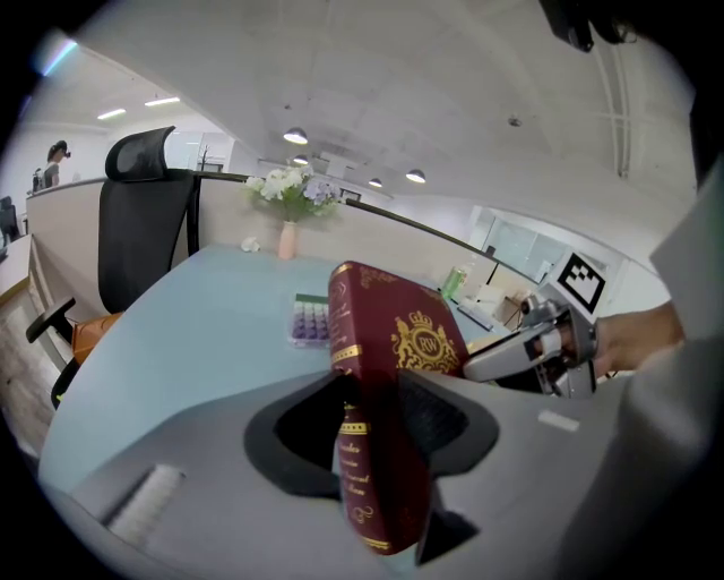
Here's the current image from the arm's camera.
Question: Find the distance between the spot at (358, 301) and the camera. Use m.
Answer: The depth is 0.140 meters.

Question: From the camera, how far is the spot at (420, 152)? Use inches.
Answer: 152.8 inches, roughly.

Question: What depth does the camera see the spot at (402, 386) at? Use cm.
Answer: That's 10.2 centimeters.

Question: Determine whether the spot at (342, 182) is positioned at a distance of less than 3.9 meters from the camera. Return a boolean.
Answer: false

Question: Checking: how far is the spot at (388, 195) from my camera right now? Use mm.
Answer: Roughly 6208 millimeters from the viewpoint.

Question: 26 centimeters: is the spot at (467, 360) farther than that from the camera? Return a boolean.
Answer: false

